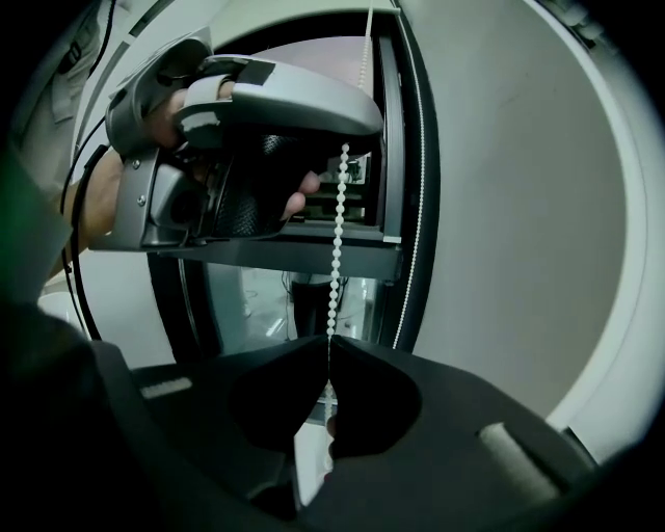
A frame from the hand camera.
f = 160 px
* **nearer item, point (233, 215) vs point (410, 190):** point (233, 215)
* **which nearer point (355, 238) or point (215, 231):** point (215, 231)
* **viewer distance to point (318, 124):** 3 inches
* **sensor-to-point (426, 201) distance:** 9 inches
